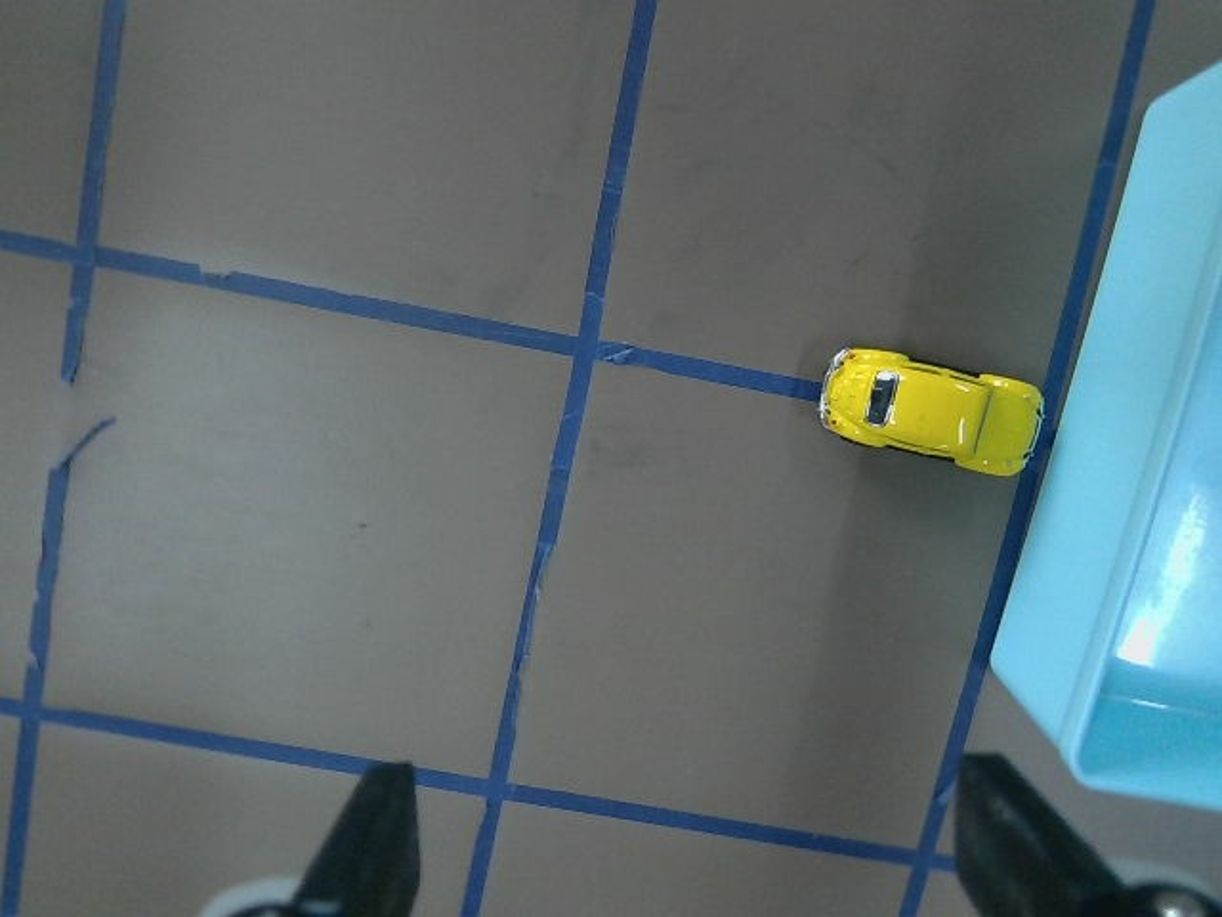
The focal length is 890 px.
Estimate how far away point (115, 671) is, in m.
0.461
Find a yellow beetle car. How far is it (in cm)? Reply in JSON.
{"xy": [881, 400], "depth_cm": 41.9}
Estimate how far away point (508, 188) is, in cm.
42.9
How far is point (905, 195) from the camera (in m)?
0.435
